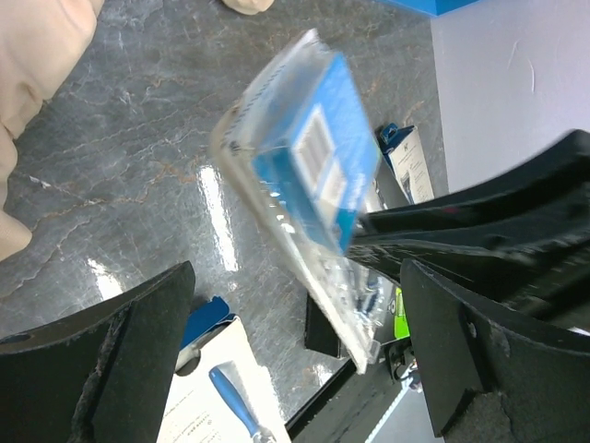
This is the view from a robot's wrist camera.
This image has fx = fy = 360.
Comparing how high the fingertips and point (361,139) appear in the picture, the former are lower.
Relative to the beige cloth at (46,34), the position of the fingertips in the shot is lower.
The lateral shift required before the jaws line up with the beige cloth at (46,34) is 15 centimeters left.
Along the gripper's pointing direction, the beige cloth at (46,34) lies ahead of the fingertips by 14 centimeters.
